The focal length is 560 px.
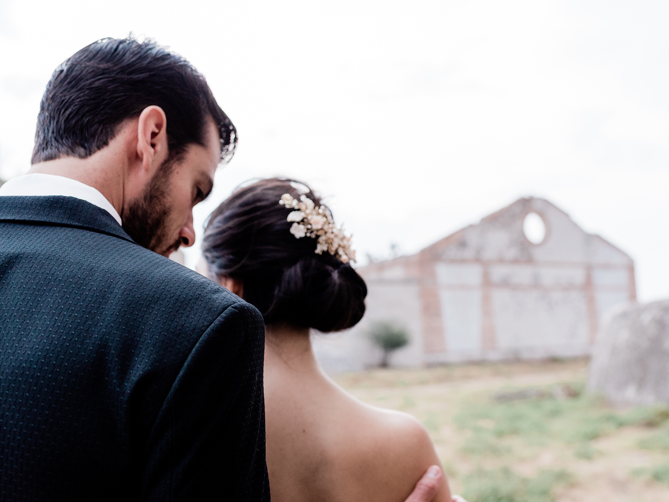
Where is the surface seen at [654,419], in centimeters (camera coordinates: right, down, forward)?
(253, 133, 434)

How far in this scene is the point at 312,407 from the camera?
104cm

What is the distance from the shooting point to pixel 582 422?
4670 mm

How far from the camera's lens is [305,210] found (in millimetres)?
1127

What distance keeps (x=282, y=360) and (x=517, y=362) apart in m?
10.5

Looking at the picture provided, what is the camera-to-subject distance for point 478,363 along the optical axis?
1053 centimetres

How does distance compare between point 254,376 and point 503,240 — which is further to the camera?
point 503,240

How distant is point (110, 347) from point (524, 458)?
13.5 ft

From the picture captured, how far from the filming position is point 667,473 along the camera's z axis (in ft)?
10.8

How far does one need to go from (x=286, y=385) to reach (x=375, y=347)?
854cm

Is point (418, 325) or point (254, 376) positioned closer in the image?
point (254, 376)

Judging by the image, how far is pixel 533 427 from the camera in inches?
182

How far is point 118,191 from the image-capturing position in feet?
2.35

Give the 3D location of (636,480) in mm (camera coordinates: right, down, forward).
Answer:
(1824, 1380, 3313)

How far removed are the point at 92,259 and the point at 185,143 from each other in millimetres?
256

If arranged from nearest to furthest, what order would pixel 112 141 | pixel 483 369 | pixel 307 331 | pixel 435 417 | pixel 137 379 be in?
pixel 137 379
pixel 112 141
pixel 307 331
pixel 435 417
pixel 483 369

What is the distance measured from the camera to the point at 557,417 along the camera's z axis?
496 cm

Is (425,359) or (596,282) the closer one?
(425,359)

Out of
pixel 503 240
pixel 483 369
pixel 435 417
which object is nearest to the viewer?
pixel 435 417

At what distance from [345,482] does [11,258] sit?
2.29 ft

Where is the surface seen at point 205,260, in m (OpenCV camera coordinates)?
(-0.27, 0.02, 1.16)

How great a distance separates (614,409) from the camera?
5.22m

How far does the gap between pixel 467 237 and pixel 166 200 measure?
10900mm
